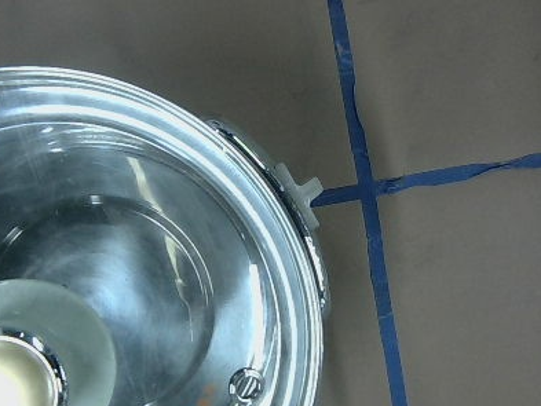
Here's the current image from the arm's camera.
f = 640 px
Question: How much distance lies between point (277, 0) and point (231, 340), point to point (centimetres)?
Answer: 21.4 cm

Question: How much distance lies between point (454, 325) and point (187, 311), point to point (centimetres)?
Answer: 17.9 cm

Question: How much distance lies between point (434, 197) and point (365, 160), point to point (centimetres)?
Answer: 5.1 cm

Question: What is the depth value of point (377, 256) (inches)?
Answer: 16.4 in

